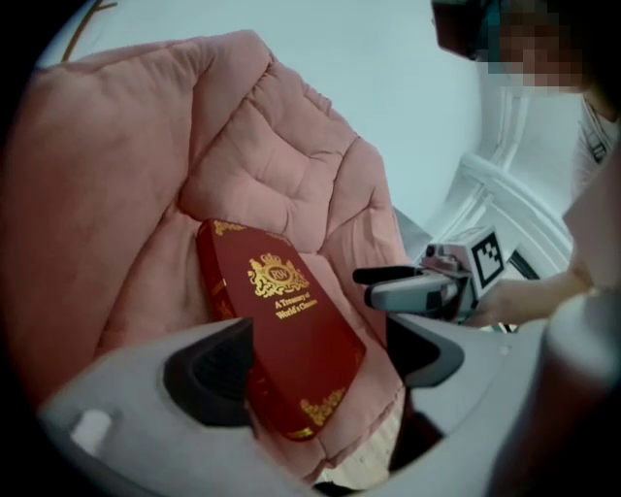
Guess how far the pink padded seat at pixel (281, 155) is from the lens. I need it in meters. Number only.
0.334
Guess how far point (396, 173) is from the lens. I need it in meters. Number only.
0.949
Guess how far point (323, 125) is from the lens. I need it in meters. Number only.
0.355
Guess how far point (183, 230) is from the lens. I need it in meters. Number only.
0.157
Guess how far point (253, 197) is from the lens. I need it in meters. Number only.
0.294
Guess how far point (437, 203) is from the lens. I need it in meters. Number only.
1.562
